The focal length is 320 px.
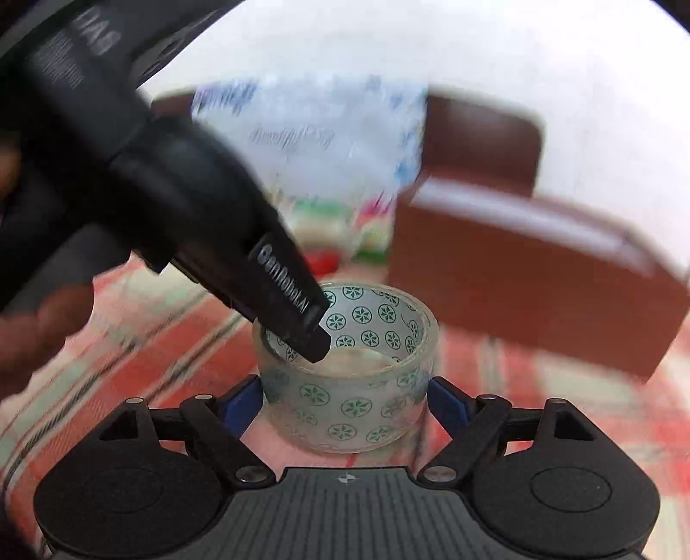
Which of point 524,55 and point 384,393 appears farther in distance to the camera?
point 524,55

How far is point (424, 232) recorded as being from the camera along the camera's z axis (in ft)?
0.711

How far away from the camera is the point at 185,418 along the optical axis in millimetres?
74

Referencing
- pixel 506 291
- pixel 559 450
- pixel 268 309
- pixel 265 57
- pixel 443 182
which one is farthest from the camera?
pixel 265 57

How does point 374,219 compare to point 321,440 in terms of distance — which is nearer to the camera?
point 321,440

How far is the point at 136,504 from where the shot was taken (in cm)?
3.8

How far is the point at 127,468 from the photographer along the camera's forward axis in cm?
4.7

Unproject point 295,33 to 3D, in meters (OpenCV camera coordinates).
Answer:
(-0.108, -0.502, 0.432)

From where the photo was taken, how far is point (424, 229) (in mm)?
215

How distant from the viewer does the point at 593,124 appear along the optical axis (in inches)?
15.23

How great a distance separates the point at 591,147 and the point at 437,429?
58.7 centimetres

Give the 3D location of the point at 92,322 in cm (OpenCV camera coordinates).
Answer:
(-22.3, 1.9, 20.4)

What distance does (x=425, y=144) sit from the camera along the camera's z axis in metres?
0.470

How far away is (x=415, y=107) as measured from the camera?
17.60 inches

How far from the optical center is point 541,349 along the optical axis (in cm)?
22.6

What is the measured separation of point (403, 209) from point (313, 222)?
0.143 meters

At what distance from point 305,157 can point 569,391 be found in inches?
20.72

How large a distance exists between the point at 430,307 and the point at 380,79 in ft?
1.410

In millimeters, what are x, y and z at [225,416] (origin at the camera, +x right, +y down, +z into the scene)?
(-40, 37, 90)

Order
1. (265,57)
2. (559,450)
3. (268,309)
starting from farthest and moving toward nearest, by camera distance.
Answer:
(265,57) → (268,309) → (559,450)

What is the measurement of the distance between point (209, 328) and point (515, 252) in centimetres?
23.1

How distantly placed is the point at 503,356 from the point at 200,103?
69.0 centimetres

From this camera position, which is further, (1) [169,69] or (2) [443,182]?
(1) [169,69]
